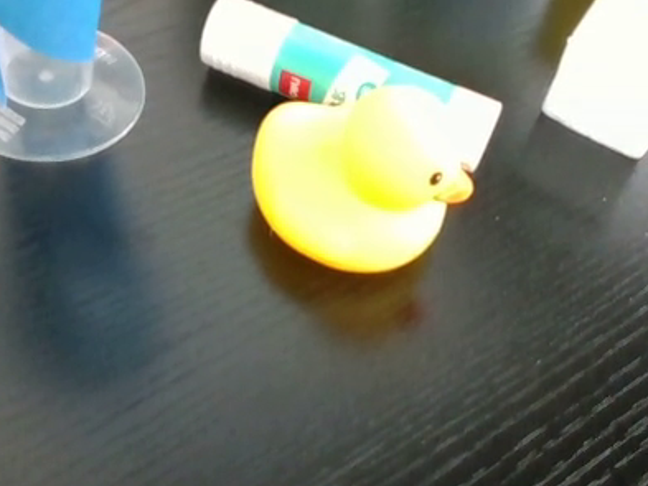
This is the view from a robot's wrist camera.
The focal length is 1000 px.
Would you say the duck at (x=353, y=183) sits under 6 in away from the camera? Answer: Nope.
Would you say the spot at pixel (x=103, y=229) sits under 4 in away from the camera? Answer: Nope.
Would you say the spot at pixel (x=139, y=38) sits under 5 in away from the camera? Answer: Nope.
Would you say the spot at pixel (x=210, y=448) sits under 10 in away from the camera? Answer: Yep.
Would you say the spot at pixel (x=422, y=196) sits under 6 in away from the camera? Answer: Nope.
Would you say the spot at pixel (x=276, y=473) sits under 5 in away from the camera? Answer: Nope.
